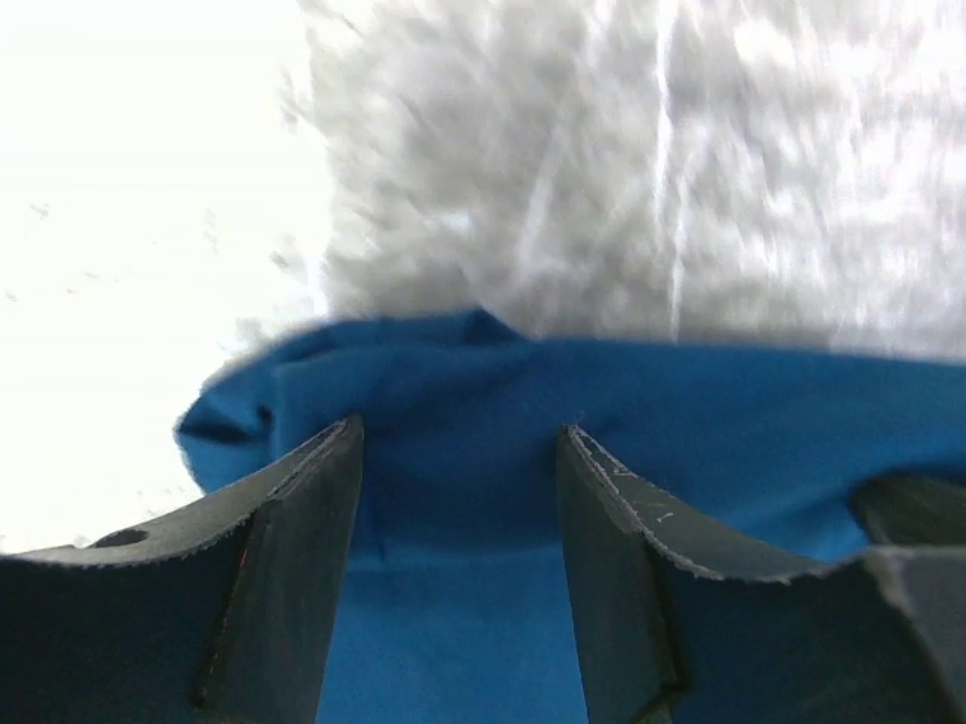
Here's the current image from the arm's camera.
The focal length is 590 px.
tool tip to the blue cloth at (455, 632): 2.9 inches
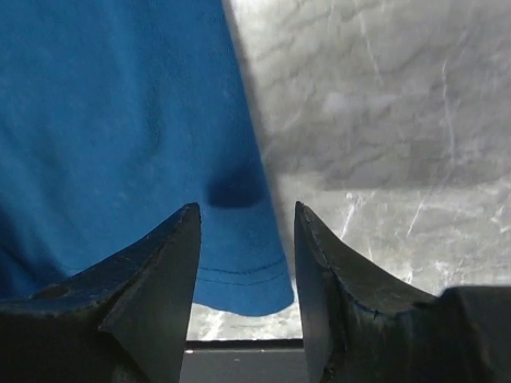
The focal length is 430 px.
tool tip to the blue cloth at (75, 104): 2.8 inches
